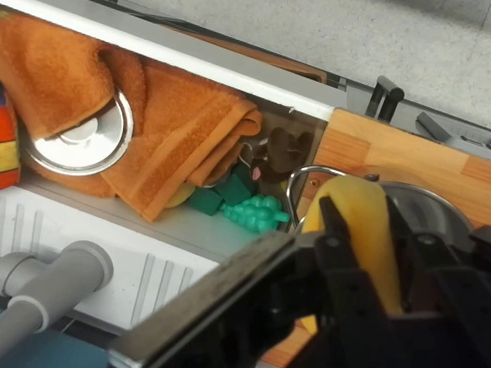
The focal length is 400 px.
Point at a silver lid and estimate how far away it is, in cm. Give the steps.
Location: (89, 145)
Edges: (44, 167), (132, 118)
Size in the image = √((132 − 44)² + (167 − 118)²) = 101 px
Physical size ≈ 9.5 cm
Distance = focal length × physical size ÷ size in the image = 400 × 9.5 ÷ 101 = 37.6 cm
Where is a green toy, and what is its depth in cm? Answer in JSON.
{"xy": [257, 213], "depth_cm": 45.1}
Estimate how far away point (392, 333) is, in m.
0.080
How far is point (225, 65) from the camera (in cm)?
35.6
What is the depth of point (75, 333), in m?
0.358
